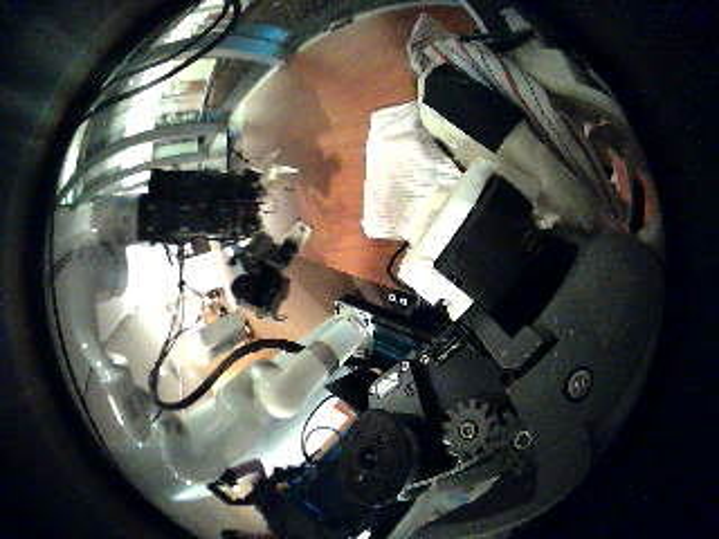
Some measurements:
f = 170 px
Question: is the point at (356, 203) nearer to camera compared to the point at (223, 189)
a. No
b. Yes
Answer: a. No

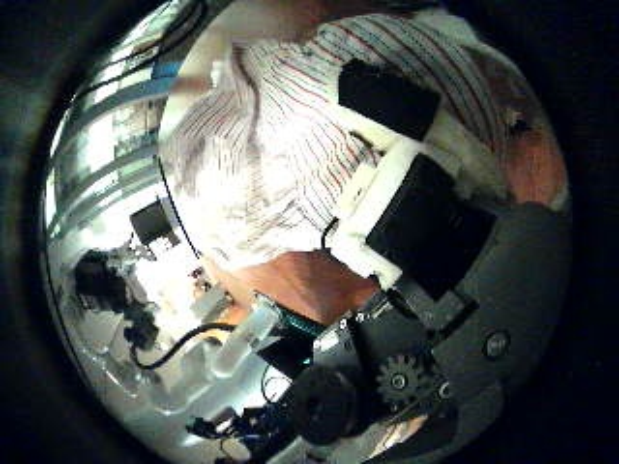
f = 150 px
Question: is the point at (314, 289) nearer to camera compared to the point at (209, 302)
a. No
b. Yes
Answer: b. Yes

